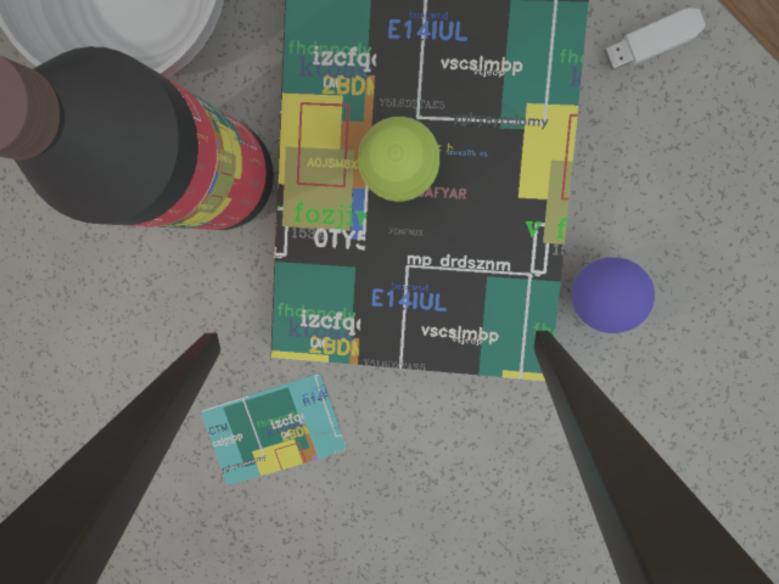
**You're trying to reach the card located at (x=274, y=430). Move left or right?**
Left for the card located at (x=274, y=430).

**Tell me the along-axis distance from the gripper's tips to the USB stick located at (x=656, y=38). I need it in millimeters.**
Approximately 198mm.

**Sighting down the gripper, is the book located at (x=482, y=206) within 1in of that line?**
No

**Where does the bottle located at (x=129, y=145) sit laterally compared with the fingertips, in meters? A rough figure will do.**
About 0.09m to the left, I think.

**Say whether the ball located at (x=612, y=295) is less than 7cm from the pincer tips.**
No

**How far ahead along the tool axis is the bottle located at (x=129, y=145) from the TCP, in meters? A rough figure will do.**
Roughly 0.07m ahead of the tips.

